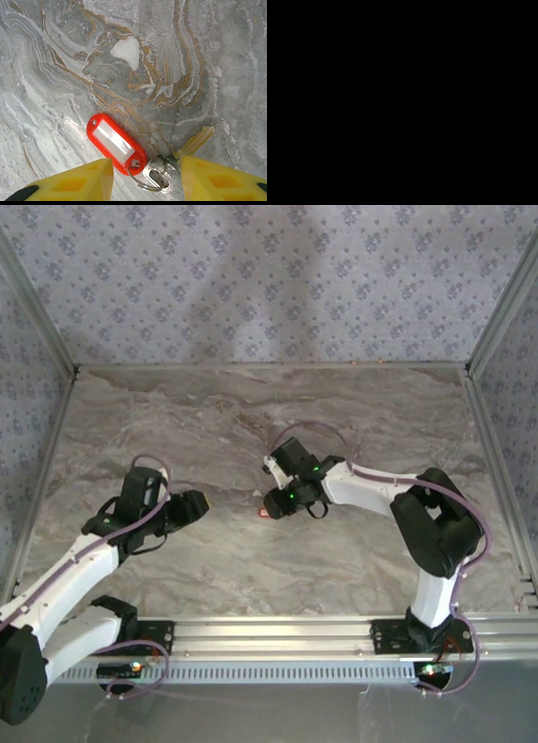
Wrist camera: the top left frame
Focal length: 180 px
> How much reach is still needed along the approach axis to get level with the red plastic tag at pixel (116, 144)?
2.4 centimeters
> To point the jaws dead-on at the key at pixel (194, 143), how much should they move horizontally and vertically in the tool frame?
right by 3.0 centimeters, up by 0.1 centimeters
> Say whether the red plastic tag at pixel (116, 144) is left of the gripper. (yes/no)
yes
